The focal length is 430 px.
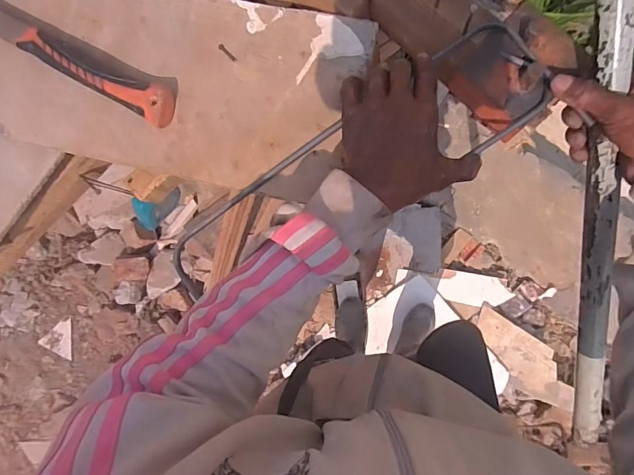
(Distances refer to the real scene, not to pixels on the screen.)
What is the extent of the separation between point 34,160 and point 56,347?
1301 millimetres

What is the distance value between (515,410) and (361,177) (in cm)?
129.2

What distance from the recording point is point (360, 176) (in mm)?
360

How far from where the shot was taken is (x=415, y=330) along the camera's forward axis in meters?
1.33

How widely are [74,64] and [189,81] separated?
11.6cm

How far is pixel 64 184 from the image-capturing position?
1.725ft

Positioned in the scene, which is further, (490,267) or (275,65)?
(490,267)

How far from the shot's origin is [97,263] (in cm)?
150.3

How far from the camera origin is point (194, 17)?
0.47 m

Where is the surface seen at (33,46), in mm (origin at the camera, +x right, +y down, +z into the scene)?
(-301, -204, 456)

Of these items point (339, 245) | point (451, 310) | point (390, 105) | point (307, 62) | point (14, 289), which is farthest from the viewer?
point (14, 289)

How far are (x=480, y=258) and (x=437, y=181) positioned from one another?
43.40 inches

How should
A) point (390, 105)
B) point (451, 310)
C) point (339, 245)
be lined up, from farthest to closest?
point (451, 310)
point (390, 105)
point (339, 245)

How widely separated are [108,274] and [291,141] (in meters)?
1.29

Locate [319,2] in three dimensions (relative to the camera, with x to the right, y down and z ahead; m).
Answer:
(0.003, -0.257, 0.460)

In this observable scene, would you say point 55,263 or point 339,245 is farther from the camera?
point 55,263

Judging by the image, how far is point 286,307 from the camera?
1.132ft

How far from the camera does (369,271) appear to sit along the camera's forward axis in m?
1.41

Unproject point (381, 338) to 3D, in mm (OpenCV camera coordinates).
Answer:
(213, 330, 1389)

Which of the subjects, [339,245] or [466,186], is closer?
[339,245]

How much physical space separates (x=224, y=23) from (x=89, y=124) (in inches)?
7.36

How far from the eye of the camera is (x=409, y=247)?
1385 mm

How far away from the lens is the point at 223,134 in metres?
0.45
